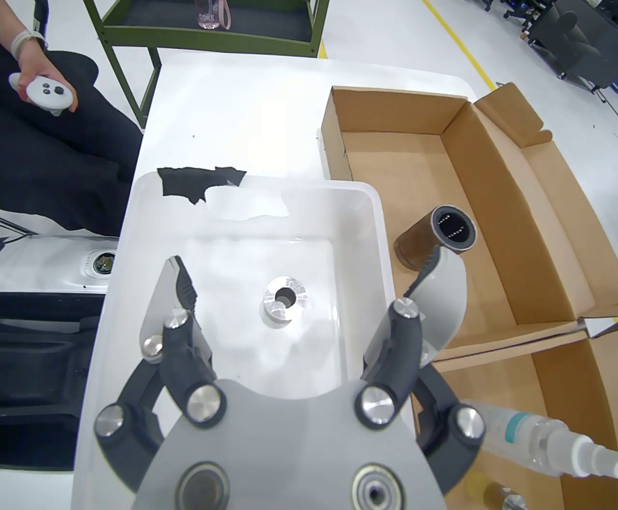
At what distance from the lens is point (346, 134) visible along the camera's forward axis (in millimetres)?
349

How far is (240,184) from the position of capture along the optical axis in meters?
0.186

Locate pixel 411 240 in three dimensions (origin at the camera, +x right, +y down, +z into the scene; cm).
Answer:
(11.8, -0.4, 25.2)

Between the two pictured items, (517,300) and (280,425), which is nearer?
(280,425)

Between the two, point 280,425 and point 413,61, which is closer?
point 280,425

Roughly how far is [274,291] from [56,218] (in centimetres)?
50.8

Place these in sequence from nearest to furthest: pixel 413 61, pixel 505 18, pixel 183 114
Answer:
1. pixel 183 114
2. pixel 413 61
3. pixel 505 18

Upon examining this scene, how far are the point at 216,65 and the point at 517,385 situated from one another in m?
0.625

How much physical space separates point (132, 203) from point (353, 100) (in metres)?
0.286

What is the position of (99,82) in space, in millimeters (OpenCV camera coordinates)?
(-1044, -824, 1081)

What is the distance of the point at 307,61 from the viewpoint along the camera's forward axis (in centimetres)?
41.3

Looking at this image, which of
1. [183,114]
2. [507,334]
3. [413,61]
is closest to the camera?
[507,334]

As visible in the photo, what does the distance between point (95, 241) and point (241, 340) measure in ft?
1.496

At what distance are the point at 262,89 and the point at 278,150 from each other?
13.4 cm

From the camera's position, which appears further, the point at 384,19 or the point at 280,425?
the point at 384,19

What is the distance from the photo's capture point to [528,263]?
0.254 meters

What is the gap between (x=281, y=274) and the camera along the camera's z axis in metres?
0.259

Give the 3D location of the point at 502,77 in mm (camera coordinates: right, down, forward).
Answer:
(1635, -1378, 1744)

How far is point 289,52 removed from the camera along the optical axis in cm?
70.8

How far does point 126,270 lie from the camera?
0.155 meters

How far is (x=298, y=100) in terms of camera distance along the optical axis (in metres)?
0.371

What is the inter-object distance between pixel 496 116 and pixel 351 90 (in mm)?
246

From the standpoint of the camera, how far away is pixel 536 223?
24.8cm
